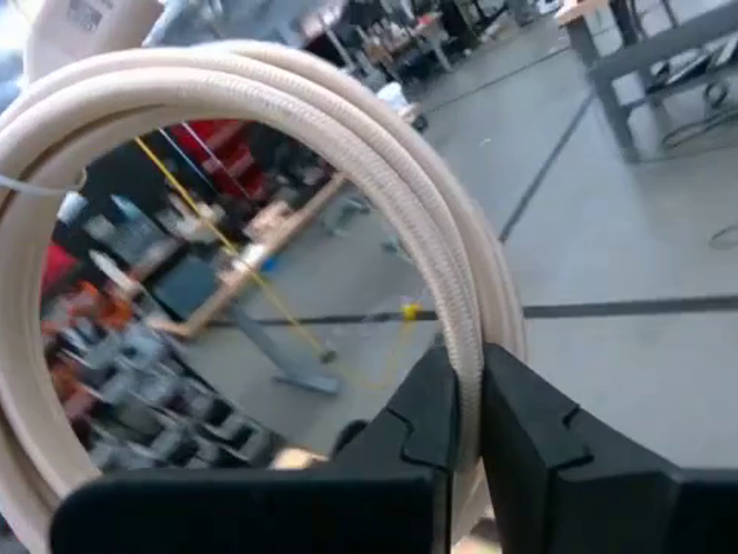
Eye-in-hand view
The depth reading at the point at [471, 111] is 492 cm.
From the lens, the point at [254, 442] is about 231 cm away.
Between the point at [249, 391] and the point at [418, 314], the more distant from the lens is the point at [249, 391].
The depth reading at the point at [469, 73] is 524 cm.
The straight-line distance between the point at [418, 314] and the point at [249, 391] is 126 cm.
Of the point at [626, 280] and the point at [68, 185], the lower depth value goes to the point at [68, 185].
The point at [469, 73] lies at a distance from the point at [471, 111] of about 61 cm.
